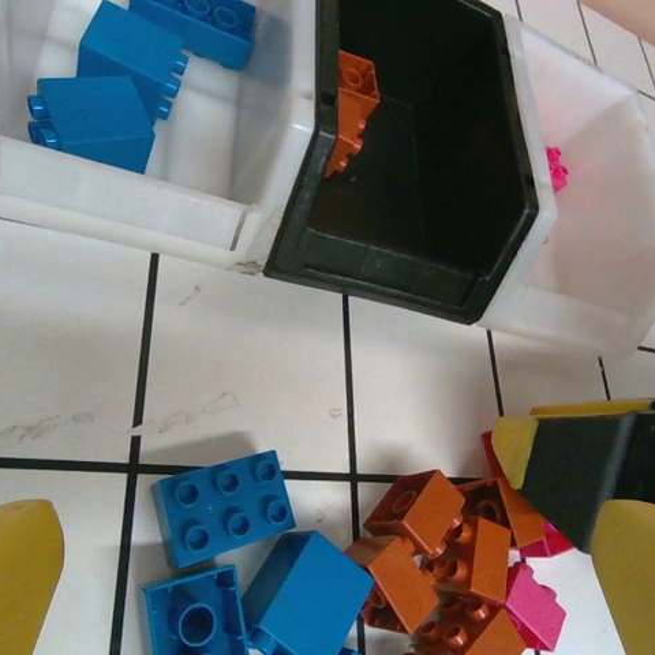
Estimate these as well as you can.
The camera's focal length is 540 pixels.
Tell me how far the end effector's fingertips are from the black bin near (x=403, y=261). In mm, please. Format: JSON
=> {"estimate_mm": 181}
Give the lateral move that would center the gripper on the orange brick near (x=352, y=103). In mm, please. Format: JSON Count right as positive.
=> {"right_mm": 16}
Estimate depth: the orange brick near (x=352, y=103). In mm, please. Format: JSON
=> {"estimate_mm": 291}
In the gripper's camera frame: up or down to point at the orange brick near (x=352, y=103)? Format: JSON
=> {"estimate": "up"}
